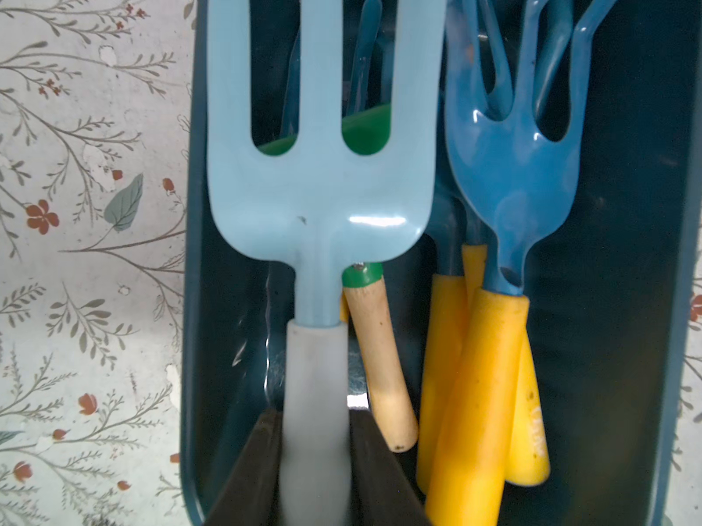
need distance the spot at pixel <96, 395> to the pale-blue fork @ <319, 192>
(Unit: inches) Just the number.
7.0

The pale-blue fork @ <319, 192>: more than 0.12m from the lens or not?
No.

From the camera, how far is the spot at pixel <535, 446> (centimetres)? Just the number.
12.7

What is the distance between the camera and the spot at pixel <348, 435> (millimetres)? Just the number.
77

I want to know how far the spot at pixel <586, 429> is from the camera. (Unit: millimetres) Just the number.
129

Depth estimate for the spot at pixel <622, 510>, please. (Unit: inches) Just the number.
4.5

